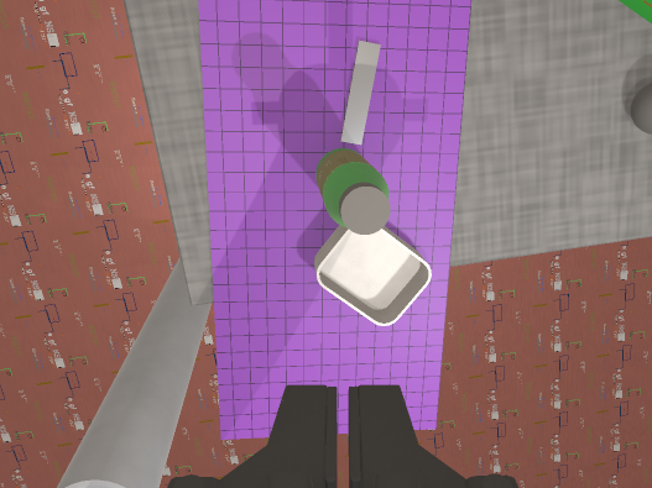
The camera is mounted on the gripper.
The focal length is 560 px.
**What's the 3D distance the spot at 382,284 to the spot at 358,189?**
Approximately 17 centimetres

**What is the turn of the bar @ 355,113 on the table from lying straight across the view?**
Approximately 80°

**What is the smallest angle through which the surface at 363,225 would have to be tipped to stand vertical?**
Approximately 90°

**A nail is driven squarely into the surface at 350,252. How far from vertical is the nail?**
Approximately 0°

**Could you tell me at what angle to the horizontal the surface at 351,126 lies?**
Approximately 1°

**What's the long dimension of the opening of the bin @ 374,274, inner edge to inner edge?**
Approximately 8 centimetres

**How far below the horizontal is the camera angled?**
Approximately 73°

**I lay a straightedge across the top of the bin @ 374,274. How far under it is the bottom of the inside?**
Approximately 3 centimetres

